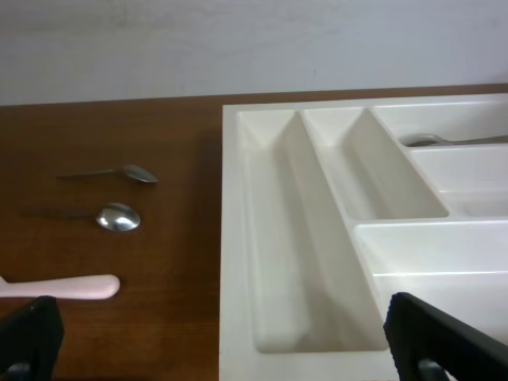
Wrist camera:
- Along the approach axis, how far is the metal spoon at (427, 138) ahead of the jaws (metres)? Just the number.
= 0.325
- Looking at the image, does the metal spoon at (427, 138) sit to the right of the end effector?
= Yes.
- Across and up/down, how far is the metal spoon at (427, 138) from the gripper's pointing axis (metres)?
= right: 0.240, down: 0.050
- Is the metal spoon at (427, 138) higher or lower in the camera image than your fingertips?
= Higher.
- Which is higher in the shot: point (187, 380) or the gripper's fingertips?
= The gripper's fingertips.
